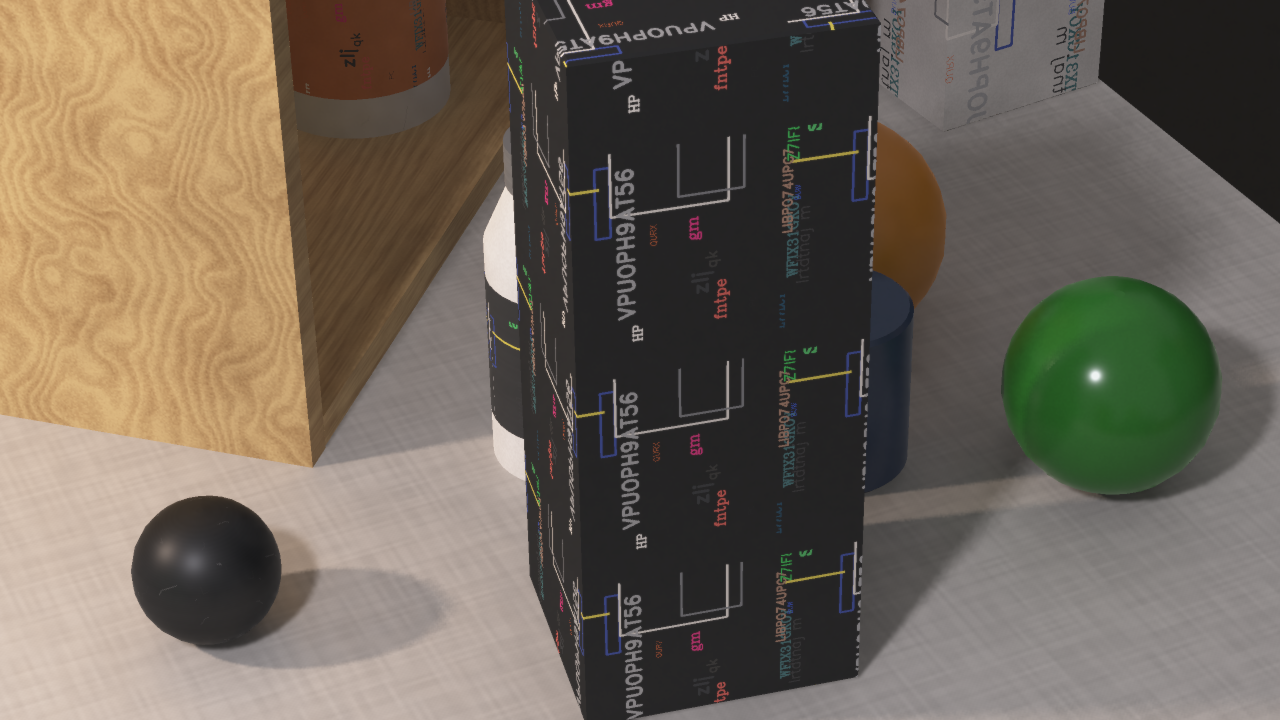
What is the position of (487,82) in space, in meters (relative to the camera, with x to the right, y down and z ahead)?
(-0.053, -0.096, 1.046)

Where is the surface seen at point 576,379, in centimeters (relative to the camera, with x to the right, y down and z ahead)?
(-1.5, 0.5, 72.0)

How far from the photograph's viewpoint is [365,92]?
1005 mm

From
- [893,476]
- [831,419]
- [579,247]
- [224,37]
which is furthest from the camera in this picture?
[893,476]

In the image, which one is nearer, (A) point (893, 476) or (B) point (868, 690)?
(B) point (868, 690)

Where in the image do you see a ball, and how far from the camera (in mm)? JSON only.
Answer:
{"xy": [206, 570], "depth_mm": 788}

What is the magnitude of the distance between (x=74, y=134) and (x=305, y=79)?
179 mm

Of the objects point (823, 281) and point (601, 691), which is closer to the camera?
point (823, 281)

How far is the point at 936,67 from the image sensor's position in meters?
1.024

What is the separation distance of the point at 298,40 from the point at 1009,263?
24.5 centimetres

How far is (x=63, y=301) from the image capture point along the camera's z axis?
871 millimetres

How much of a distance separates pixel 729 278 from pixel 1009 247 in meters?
0.275

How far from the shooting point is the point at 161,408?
88.3 centimetres

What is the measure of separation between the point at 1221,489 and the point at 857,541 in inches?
5.70

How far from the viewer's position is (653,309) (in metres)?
0.715

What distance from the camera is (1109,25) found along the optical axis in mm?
1662

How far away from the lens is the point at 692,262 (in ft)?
2.331

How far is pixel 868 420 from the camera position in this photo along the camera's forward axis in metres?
0.849
